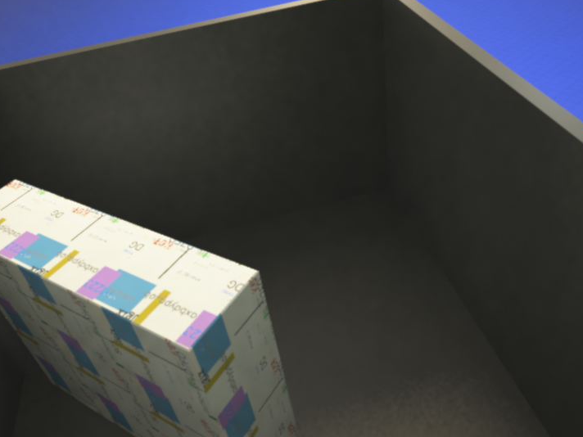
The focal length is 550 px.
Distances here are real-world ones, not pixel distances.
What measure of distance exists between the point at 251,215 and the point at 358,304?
163mm

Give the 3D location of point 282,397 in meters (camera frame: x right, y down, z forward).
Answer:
(-0.006, 0.113, 0.349)

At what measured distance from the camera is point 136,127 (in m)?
0.50

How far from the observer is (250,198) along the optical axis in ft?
1.88

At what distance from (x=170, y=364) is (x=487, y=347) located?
269 mm

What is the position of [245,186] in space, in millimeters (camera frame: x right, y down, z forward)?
(-47, -32, 563)

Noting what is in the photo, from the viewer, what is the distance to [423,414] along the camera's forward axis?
39.9 centimetres

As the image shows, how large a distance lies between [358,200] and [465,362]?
223mm

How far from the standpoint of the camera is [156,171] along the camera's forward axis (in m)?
0.53

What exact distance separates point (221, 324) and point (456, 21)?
839 millimetres

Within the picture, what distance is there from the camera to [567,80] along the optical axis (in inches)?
29.08

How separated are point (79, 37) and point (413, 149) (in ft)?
2.97

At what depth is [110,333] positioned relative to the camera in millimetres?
297

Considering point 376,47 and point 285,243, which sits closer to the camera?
point 376,47

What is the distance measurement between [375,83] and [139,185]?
0.25 metres

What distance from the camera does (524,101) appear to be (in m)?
0.30

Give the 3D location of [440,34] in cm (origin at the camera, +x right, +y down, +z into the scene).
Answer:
(10.4, -12.9, 38.3)

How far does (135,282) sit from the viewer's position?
0.29 metres

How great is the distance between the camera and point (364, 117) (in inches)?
21.43

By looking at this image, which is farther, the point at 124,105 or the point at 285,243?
the point at 285,243

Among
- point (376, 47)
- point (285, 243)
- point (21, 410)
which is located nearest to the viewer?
point (21, 410)

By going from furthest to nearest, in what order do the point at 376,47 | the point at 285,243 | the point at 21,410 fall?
the point at 285,243
the point at 376,47
the point at 21,410
